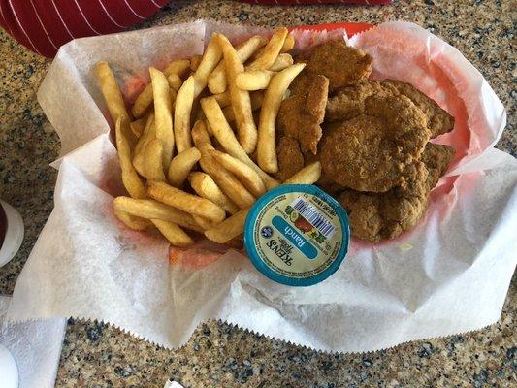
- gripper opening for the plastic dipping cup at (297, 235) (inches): 2.7
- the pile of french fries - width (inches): 6.3
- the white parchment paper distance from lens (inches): 20.9
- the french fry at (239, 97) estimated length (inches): 3.1
